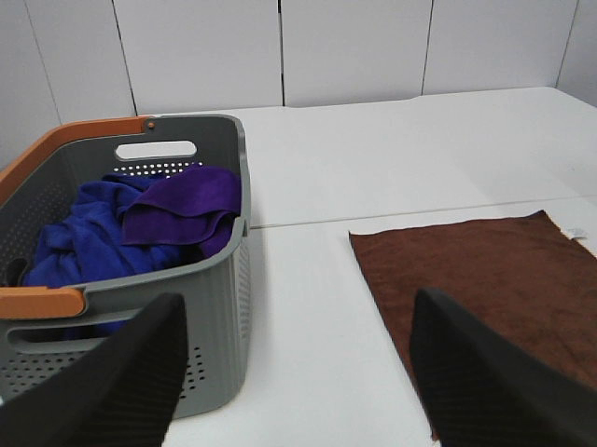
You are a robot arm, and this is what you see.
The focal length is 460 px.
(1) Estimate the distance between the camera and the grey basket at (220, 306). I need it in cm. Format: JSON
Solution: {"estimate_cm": 39.5}
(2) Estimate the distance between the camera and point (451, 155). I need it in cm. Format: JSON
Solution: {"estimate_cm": 96.7}
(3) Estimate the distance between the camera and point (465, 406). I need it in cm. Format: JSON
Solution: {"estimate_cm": 9.0}
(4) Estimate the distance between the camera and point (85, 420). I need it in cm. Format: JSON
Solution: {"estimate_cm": 6.6}
